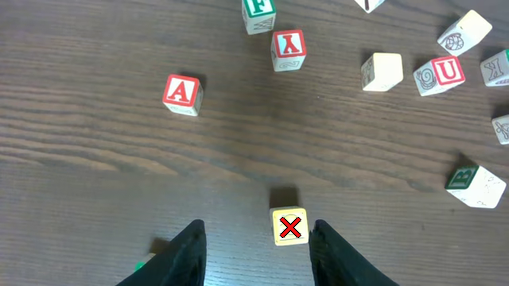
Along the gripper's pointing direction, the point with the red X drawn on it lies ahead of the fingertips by 101 millimetres.
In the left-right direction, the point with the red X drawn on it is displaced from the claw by 31 millimetres right.
